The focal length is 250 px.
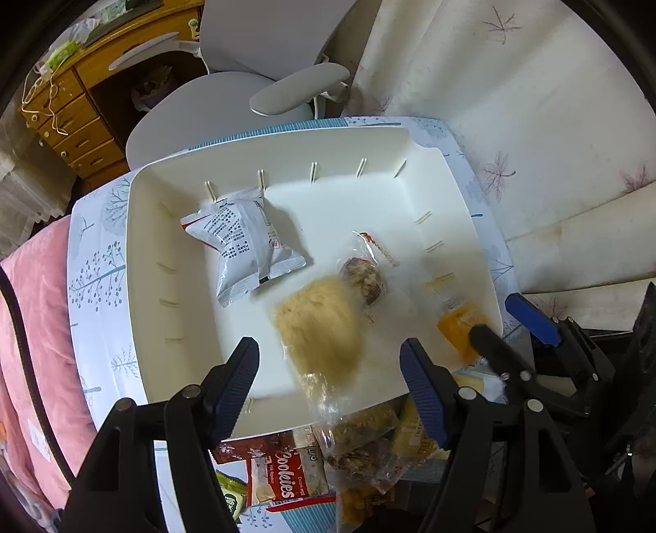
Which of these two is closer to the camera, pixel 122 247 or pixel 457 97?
pixel 122 247

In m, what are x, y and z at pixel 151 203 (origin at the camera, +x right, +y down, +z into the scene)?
(-0.171, -0.073, 0.197)

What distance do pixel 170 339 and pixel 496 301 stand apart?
12.12 inches

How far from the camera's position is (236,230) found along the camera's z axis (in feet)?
0.69

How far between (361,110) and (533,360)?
0.62 metres

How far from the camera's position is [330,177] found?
289mm

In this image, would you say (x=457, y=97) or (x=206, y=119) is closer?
(x=457, y=97)

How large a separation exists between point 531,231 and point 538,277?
0.225ft

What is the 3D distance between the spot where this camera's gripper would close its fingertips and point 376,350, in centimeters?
14.0

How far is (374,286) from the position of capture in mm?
241

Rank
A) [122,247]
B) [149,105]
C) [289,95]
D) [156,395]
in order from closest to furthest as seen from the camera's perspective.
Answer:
[156,395]
[122,247]
[289,95]
[149,105]

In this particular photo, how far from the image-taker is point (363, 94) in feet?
1.46

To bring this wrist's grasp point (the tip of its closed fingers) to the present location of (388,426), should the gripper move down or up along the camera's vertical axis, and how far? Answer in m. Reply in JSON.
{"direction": "down", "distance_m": 0.114}

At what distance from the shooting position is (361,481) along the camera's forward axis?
19.2 centimetres

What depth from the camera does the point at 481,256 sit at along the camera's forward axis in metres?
0.21

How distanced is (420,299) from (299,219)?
0.17 metres

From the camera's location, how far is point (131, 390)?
206mm

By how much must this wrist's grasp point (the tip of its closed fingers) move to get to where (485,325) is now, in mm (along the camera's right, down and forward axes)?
(103, -4, 7)

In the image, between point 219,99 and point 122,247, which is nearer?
point 122,247

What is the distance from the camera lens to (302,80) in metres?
0.30

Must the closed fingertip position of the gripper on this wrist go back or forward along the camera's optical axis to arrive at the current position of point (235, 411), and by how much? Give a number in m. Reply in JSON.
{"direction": "back", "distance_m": 0.047}

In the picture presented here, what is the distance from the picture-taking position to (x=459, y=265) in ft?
0.79

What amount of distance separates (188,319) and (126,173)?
118.9 cm

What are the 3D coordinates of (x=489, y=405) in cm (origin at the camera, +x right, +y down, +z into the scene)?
(5.6, 4.4, 6.5)

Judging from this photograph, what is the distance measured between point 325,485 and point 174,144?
0.69 metres

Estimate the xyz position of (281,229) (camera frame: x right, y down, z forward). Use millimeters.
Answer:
(-49, -53, 271)

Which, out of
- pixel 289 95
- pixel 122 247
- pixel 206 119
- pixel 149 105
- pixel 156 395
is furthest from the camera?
pixel 149 105
